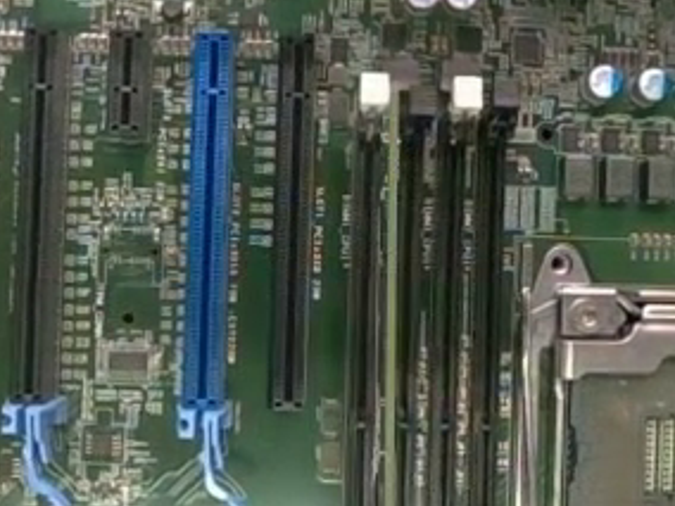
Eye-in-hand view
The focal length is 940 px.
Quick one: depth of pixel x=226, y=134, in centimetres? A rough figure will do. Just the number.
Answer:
23
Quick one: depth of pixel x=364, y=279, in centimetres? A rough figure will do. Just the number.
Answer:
23
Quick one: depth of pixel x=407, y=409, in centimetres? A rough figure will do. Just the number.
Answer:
23
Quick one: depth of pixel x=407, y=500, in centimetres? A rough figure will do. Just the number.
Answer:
23
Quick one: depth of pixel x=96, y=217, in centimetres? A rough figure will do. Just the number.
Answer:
23
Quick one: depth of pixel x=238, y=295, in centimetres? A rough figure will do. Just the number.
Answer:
23
